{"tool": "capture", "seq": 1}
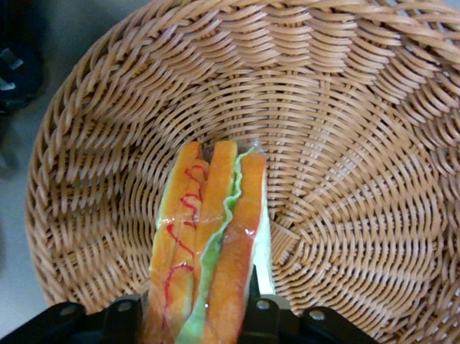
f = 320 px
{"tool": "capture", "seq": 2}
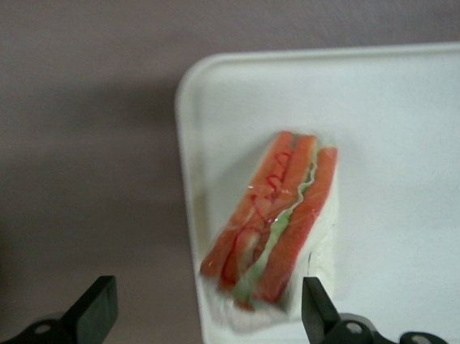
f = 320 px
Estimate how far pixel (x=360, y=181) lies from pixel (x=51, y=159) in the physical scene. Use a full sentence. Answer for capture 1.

A straight line from pixel (x=51, y=159) to pixel (x=360, y=181) would be 0.180 metres long.

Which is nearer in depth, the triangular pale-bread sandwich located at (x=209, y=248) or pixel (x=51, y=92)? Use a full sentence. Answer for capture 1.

Between pixel (x=51, y=92) and the triangular pale-bread sandwich located at (x=209, y=248), the nearer to the camera turns out to be the triangular pale-bread sandwich located at (x=209, y=248).

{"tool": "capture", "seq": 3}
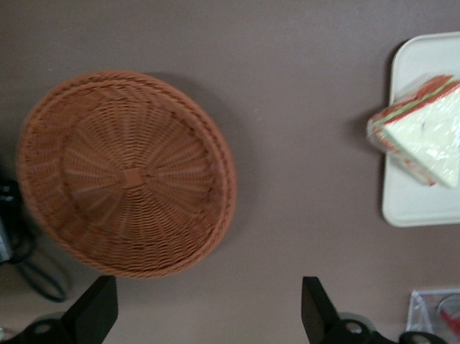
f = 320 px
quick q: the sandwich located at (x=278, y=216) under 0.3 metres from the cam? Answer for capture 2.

yep

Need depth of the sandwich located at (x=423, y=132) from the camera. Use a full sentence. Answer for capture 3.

The distance from the camera to the sandwich located at (x=423, y=132) is 0.391 metres.

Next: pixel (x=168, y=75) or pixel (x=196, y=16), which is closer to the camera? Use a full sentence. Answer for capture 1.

Between pixel (x=168, y=75) and pixel (x=196, y=16), the one more in the foreground is pixel (x=196, y=16).

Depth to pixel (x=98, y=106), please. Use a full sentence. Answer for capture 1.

Pixel (x=98, y=106) sits 0.175 metres from the camera.

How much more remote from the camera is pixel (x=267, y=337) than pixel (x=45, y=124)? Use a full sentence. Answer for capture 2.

The range offset of pixel (x=267, y=337) beyond pixel (x=45, y=124) is 0.049 metres.

